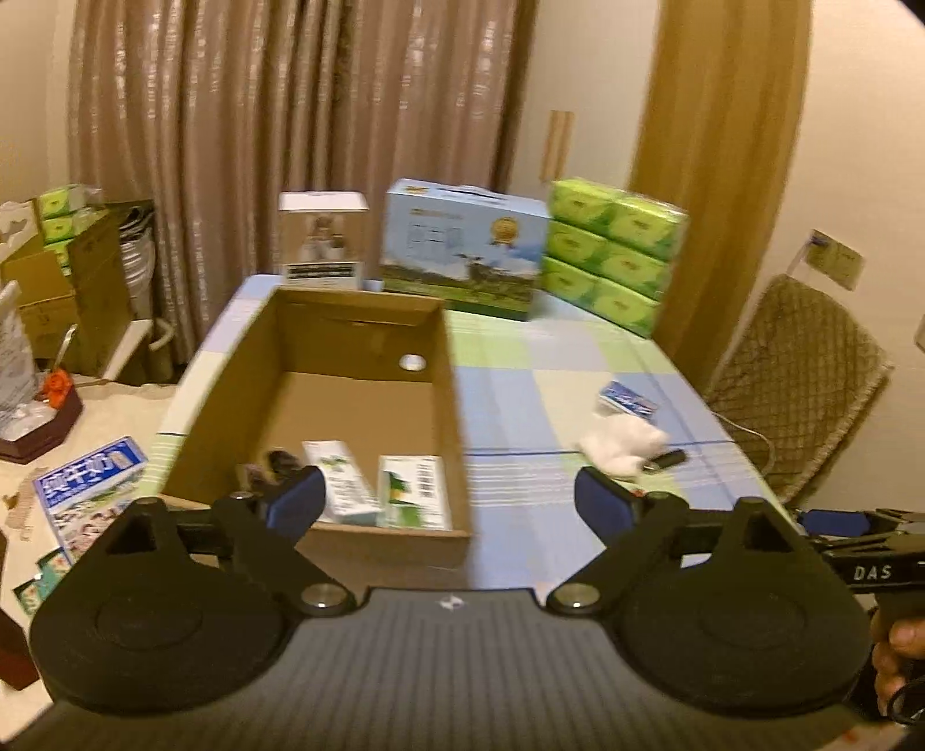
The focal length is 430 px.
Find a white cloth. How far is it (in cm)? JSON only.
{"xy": [618, 444], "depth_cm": 49.5}
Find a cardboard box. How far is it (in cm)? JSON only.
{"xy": [322, 227], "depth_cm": 62.3}
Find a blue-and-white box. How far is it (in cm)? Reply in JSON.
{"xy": [467, 246], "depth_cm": 71.0}
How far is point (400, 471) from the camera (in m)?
0.406
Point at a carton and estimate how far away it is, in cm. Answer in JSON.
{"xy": [91, 298], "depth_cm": 86.4}
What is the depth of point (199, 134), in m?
1.194
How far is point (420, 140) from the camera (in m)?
1.382
